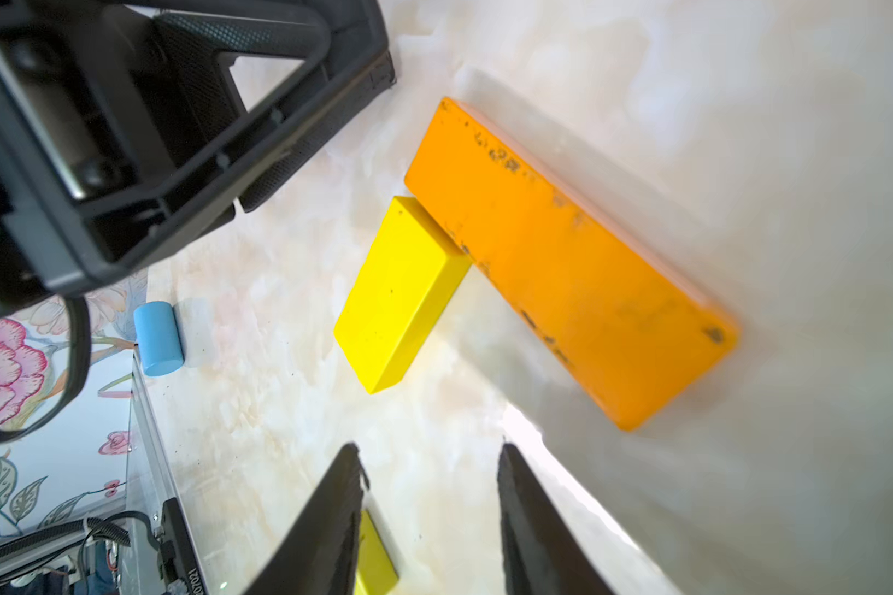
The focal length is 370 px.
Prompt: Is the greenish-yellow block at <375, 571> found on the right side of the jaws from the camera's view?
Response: no

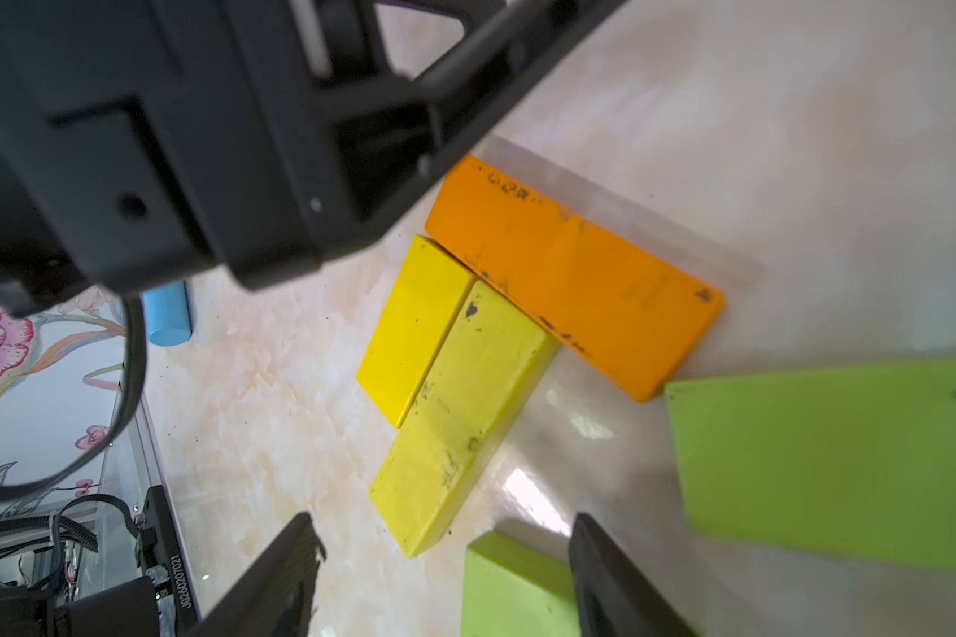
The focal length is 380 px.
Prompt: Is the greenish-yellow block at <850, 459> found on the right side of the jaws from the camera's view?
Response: yes

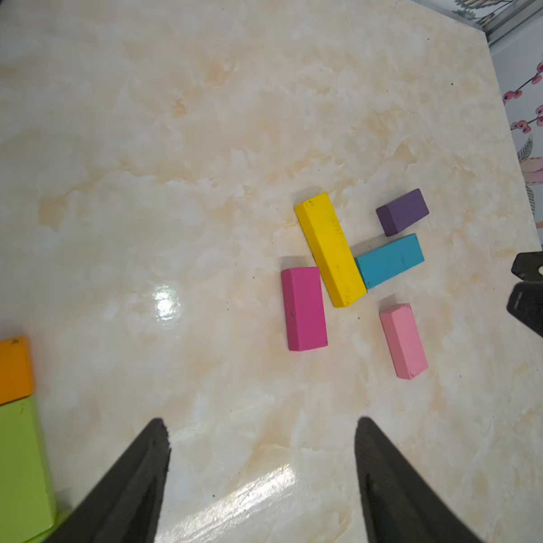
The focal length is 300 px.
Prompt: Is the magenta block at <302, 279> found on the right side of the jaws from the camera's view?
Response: yes

